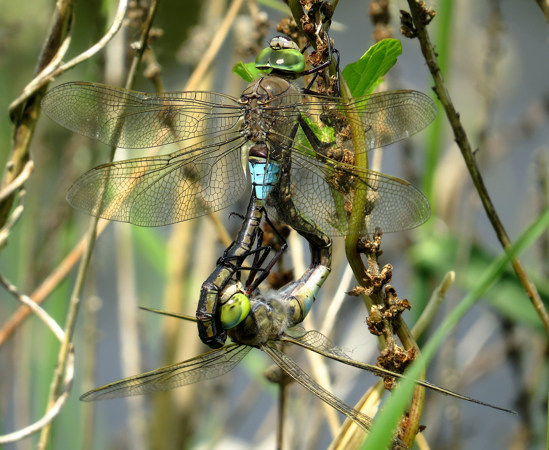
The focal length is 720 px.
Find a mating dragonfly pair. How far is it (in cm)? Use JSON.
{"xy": [217, 178], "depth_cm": 20.2}
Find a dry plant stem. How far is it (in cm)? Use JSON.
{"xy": [360, 268], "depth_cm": 15.3}
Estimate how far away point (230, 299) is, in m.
0.182
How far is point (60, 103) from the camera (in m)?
0.190
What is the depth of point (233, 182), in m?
0.202
